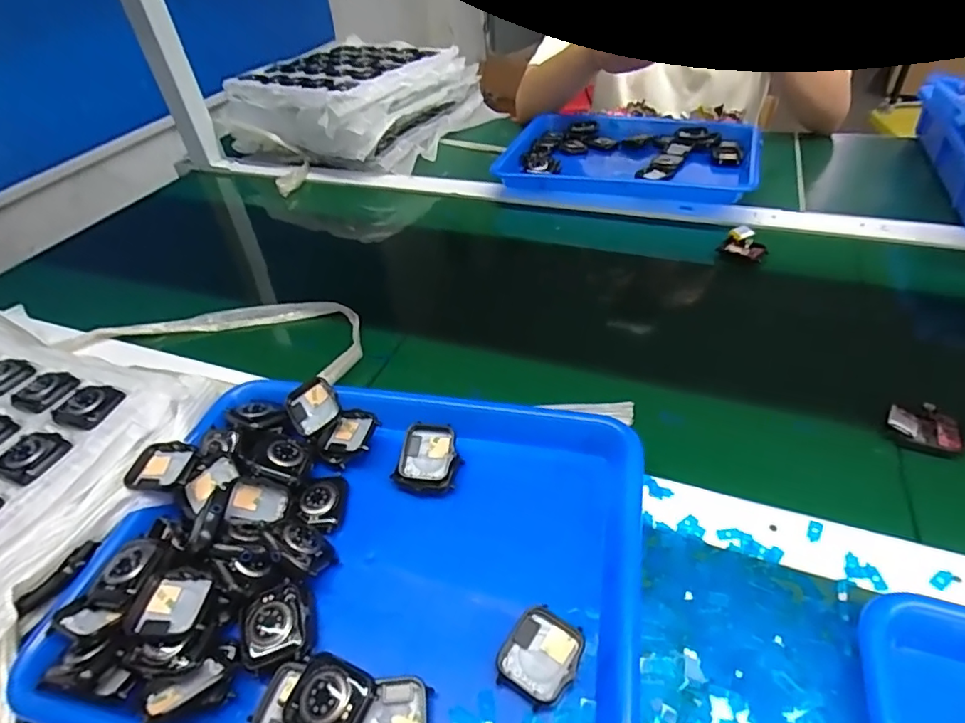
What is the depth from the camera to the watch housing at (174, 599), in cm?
31.1
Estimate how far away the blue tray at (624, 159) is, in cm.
78.1
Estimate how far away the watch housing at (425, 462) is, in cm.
40.3
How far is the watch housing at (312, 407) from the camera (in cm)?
43.6
